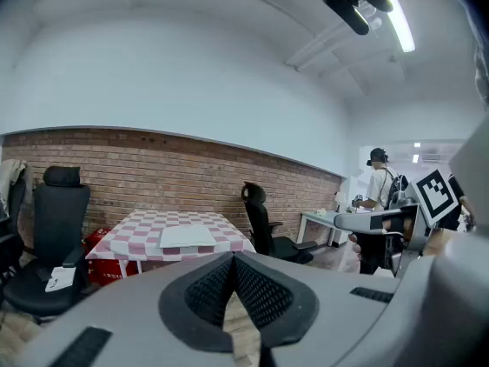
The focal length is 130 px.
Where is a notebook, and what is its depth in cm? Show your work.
Location: (185, 237)
Edge pixels: (160, 236), (212, 235)
Span in pixels = sqrt((212 - 160)**2 + (236 - 235)**2) = 52 px
Actual span ~ 28.1 cm
Depth = focal length * actual span / span in pixels = 130 * 28.1 / 52 = 70.2 cm
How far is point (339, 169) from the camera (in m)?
1.913
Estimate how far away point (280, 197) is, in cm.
159.4
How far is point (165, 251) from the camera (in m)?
0.565
